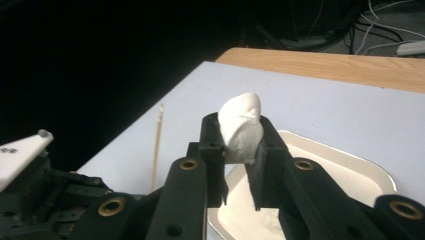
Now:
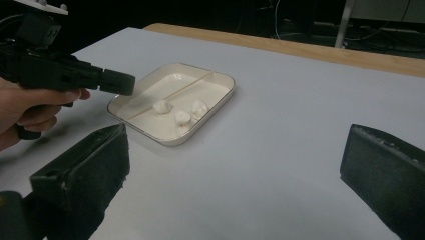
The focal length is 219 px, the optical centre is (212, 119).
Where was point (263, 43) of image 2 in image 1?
[398, 69]
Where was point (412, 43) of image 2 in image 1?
out of view
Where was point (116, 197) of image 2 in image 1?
out of view
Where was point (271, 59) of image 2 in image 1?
out of view
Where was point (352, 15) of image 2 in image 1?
out of view
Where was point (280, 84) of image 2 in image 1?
out of view
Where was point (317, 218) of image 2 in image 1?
out of view
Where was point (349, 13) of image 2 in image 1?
out of view
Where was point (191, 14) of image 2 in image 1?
[261, 13]
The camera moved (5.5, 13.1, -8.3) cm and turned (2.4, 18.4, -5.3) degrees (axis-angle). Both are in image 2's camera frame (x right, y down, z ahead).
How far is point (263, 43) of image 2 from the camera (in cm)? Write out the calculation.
Same point in image 1: (398, 69)
Lens distortion: small
Without the rotation = (398, 69) rotated by (-2.4, -18.4, 5.3) degrees = (302, 98)
Parallax in y = 98 - 43 = 55 px
Pixels from centre = 98 - 119 = -21 px
Depth = (focal length * move down - pixels from centre * move ahead) / parallax = (219 * 13.1 - (-21) * (-8.3)) / 55 = (2868.9 - 174.3) / 55 = 2694.6 / 55 = 49.0 cm
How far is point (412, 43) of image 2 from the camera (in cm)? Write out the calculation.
Same point in image 1: out of view, so can't triangulate
Depth: about 150.6 cm
